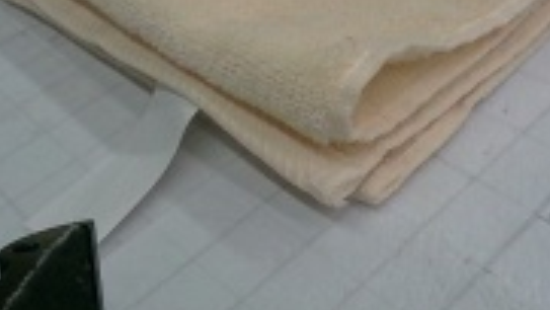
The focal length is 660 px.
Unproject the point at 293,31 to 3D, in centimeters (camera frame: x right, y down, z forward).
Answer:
(0.5, -3.3, 18.4)

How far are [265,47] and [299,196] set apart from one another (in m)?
0.04

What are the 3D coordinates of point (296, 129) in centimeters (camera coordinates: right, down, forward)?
(0.6, -0.6, 17.3)

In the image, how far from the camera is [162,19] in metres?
0.20

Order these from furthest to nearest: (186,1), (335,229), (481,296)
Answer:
(186,1) → (335,229) → (481,296)

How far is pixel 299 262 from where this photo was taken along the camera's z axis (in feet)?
0.56

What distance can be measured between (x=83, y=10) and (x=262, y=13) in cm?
7.2

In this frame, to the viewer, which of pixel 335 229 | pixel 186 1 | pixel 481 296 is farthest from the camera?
pixel 186 1

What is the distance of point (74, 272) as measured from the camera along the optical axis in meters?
0.09

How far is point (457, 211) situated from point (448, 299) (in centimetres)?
2.9

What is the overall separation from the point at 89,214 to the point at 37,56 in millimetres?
88

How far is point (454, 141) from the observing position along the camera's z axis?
0.639 feet

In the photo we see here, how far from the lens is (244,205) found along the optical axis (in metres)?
0.19

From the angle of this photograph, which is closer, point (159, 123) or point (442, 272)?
point (442, 272)

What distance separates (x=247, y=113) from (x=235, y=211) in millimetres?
27

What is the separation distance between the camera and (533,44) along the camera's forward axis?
0.21 m

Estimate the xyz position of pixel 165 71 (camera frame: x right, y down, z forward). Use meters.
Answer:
(-0.032, -0.024, 0.202)

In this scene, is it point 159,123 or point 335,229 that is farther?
point 159,123

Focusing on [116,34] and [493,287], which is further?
[116,34]

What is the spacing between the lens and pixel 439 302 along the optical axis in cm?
15.6

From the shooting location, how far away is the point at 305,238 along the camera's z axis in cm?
17.6

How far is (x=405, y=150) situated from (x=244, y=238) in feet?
0.17

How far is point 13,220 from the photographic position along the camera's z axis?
193 mm
